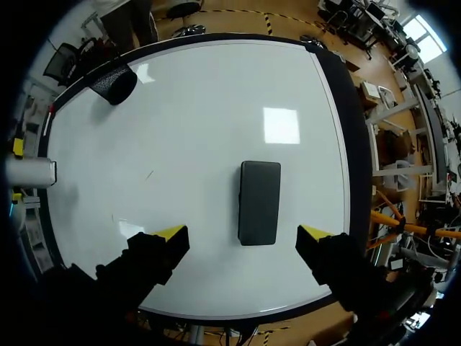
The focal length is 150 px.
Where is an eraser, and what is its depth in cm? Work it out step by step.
Location: (259, 194)
Endpoints: (239, 202), (278, 204)
Apparent size = √((278 - 239)² + (204 - 202)²) = 39 px
Actual size ≈ 4.7 cm
Depth = focal length × actual size / apparent size = 150 × 4.7 / 39 = 18.1 cm
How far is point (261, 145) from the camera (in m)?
0.225
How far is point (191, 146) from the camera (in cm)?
21.8
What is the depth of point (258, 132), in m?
0.225
